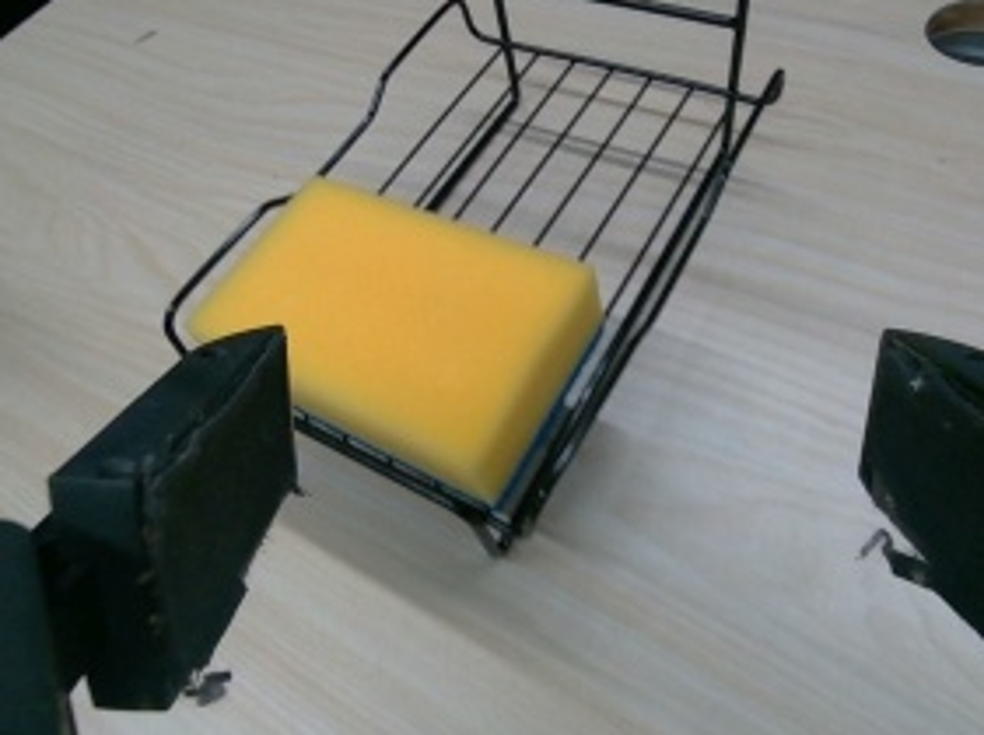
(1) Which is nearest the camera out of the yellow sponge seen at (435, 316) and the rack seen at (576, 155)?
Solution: the yellow sponge
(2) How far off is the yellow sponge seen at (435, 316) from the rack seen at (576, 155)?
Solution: 15.5 centimeters
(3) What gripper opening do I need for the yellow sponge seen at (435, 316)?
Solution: 6.8 centimeters
